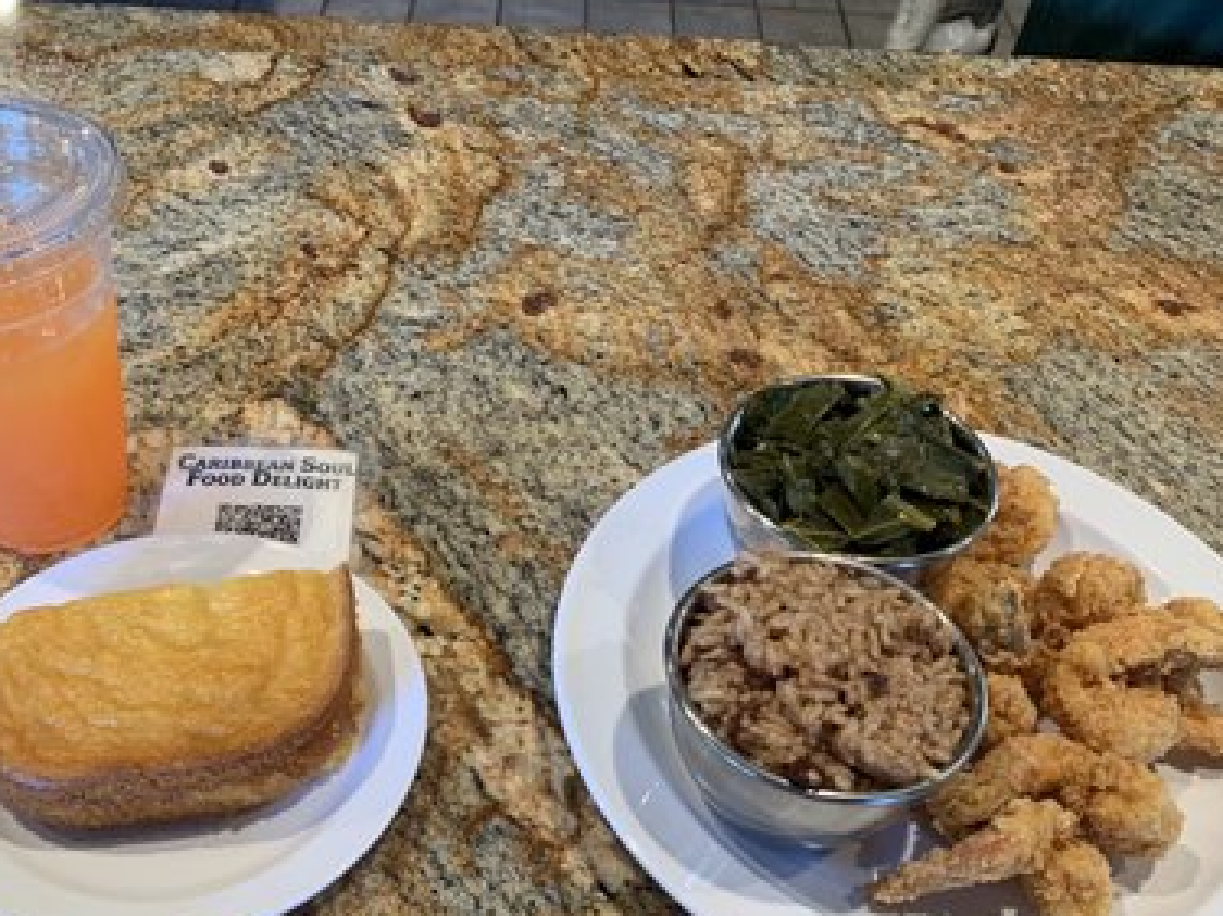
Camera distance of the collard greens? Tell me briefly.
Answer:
The depth is 562mm.
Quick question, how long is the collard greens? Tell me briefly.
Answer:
Around 84mm, longest side.
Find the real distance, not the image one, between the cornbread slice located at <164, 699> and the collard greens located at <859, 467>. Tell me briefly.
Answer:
Straight line: 231mm.
